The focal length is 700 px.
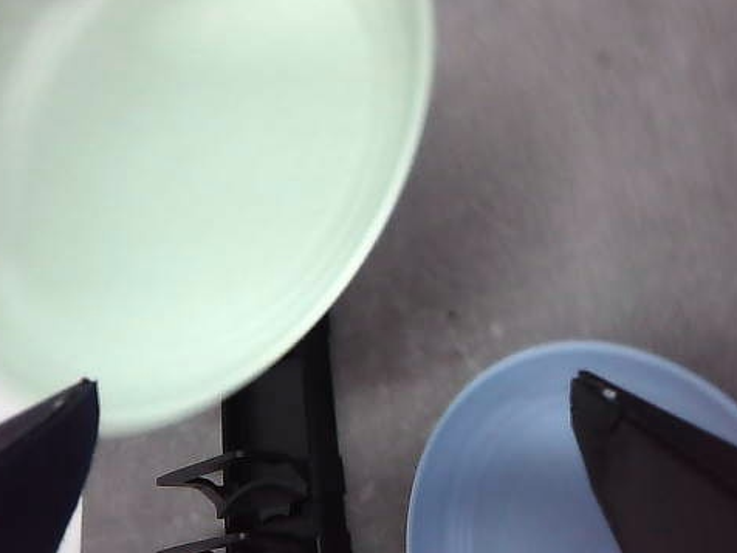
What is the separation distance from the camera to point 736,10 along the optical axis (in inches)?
12.76

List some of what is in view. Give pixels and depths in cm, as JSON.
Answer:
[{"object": "blue plate", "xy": [575, 488], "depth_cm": 34.3}, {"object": "rack", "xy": [279, 505], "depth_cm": 46.9}, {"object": "green plate", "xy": [171, 149], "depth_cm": 27.8}]

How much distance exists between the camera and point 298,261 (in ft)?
0.807

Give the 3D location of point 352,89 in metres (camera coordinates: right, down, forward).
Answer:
(-0.006, -0.067, 0.251)

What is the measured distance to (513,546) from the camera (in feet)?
1.193

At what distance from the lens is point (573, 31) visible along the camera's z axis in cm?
38.5

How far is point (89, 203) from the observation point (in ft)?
0.934

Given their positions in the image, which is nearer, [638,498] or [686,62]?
[638,498]

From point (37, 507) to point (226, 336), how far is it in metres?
0.146

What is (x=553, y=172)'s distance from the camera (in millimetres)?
379

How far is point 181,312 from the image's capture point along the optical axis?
0.261 metres

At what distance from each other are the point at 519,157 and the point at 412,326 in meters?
0.121

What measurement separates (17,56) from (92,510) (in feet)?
1.884

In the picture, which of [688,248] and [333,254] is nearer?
[333,254]

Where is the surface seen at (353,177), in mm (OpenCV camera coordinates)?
(-5, -35, 243)

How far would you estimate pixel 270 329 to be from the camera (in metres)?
0.244

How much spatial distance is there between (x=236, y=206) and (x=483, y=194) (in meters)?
0.192

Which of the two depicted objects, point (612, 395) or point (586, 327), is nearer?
point (612, 395)
